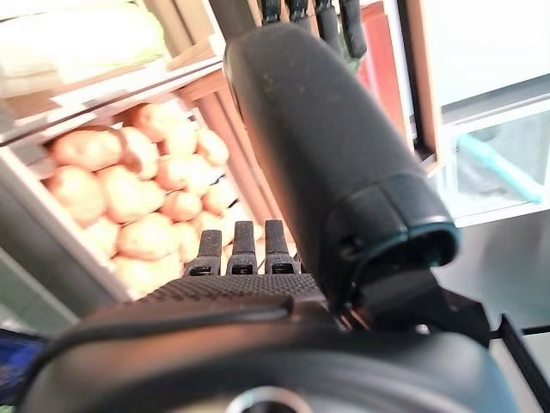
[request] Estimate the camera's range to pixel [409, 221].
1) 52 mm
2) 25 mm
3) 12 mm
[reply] 1
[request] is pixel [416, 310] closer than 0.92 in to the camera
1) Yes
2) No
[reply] 2
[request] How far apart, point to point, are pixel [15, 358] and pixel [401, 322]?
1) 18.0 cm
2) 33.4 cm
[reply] 2
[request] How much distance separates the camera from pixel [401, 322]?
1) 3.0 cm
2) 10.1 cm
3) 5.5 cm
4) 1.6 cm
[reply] 3
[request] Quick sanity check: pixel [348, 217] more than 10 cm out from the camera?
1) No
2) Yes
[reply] 1
